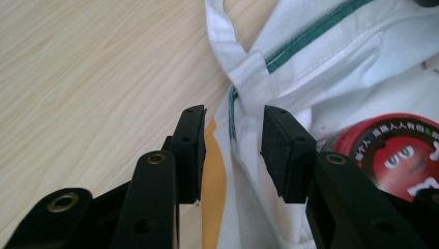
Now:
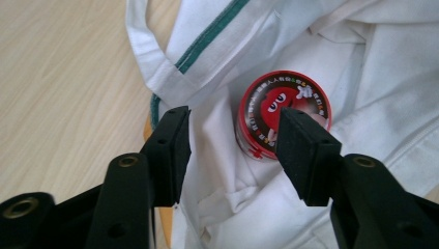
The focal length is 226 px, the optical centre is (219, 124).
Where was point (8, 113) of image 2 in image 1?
[62, 79]
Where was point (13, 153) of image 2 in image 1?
[57, 122]
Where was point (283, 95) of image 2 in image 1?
[410, 150]
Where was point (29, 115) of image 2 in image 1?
[81, 86]
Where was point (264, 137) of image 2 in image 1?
hidden
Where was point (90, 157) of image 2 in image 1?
[132, 148]
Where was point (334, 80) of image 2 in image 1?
out of view
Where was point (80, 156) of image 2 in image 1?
[122, 144]
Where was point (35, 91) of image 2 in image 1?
[93, 62]
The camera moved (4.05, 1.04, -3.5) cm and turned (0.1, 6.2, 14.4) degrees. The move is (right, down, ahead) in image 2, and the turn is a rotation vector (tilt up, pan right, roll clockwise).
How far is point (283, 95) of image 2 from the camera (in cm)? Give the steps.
Same point in image 1: (410, 150)
Lens distortion: small
With the camera's turn undone = (410, 150) rotated by (-0.1, -6.2, -14.4) degrees = (372, 107)
Disparity in x = 372 - 283 = 89 px
Pixels from centre = 372 - 219 = 153 px
Depth = (focal length * move right - pixels from centre * move ahead) / disparity = (226 * 4.05 - 153 * (-3.5)) / 89 = (915.3 - (-535.5)) / 89 = 1450.8 / 89 = 16.3 cm
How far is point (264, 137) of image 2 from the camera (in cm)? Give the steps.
Same point in image 1: hidden, so can't triangulate
Depth by eye: about 15.6 cm
